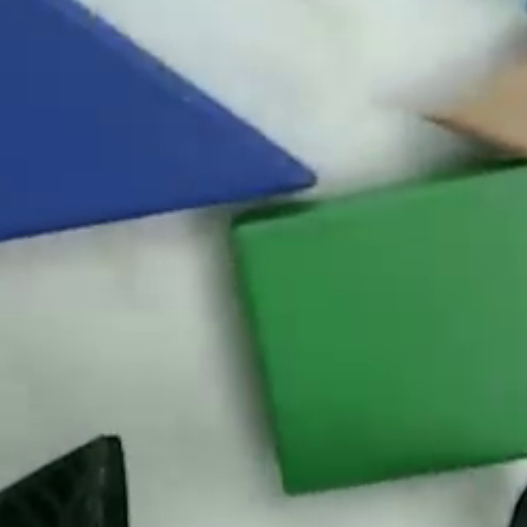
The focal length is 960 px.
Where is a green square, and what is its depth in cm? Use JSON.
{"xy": [398, 300], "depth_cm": 11.1}
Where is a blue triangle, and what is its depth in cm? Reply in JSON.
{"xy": [32, 120], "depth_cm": 10.8}
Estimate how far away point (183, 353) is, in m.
0.123
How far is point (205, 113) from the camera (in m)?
0.105
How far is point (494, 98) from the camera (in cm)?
10.3
